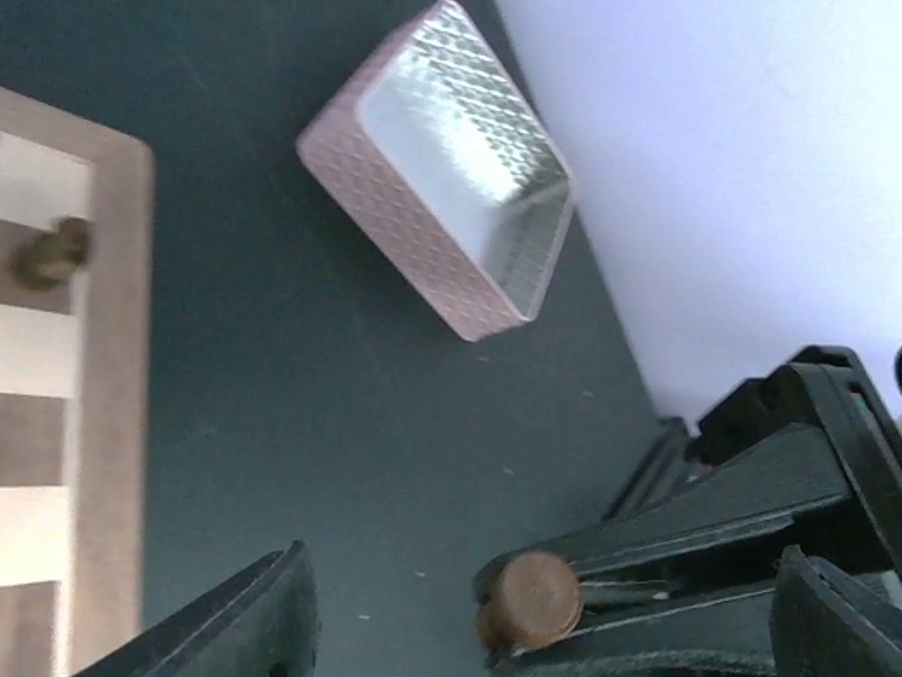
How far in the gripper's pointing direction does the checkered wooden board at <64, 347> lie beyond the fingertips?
Approximately 143 mm.
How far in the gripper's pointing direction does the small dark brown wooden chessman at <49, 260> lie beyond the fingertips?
Approximately 137 mm.
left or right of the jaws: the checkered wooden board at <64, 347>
Left.
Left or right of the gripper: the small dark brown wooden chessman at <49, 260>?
Left.
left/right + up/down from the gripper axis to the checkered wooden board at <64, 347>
Left: 173 mm, down: 29 mm.
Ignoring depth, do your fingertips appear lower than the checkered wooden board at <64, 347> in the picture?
Yes.
